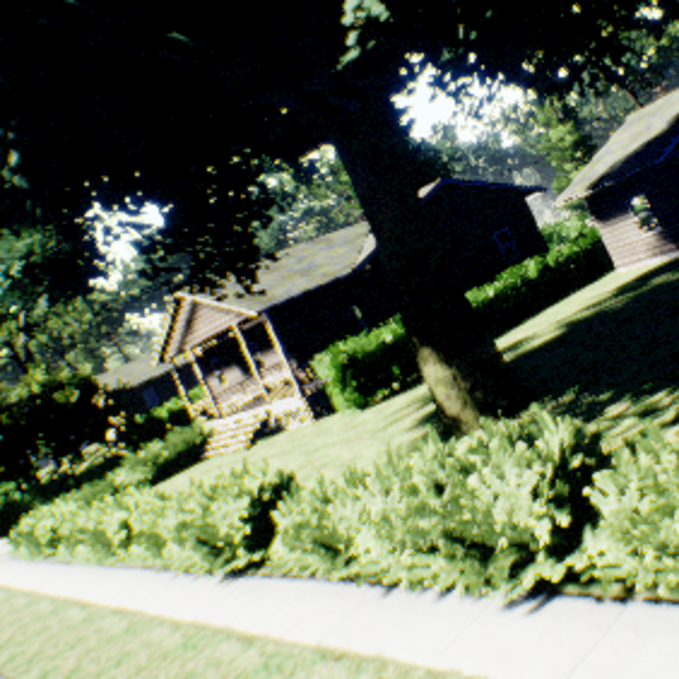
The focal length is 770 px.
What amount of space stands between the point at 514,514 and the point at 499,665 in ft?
5.19

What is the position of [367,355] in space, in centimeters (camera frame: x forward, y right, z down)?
(2677, 113, 38)

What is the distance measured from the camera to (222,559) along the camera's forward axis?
1478cm

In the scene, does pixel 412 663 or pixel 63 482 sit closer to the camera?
pixel 412 663

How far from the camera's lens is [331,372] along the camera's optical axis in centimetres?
2653

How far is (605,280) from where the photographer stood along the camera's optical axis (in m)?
29.4

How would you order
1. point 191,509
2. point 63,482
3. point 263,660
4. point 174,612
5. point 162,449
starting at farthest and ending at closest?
point 63,482 → point 162,449 → point 191,509 → point 174,612 → point 263,660

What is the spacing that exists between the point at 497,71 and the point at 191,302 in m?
24.1

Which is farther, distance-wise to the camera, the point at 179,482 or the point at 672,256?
the point at 179,482

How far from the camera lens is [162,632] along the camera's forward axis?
13.5m

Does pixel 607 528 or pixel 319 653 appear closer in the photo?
pixel 607 528

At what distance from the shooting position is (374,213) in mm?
16206

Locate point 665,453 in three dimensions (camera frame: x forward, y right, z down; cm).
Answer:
(738, 322, 111)

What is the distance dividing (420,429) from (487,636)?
11.4 metres

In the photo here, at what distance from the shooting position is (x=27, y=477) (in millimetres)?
45743

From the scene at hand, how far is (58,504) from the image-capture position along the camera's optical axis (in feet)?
92.5

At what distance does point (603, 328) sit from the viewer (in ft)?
66.1

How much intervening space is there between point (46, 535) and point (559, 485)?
22.3m

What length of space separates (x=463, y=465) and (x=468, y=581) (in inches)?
48.3

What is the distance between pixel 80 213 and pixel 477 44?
11.8m

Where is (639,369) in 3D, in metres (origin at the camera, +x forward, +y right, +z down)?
(14.44, 5.85, 0.58)

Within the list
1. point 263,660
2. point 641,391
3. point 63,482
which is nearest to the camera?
point 263,660

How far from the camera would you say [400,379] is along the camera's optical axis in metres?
27.5
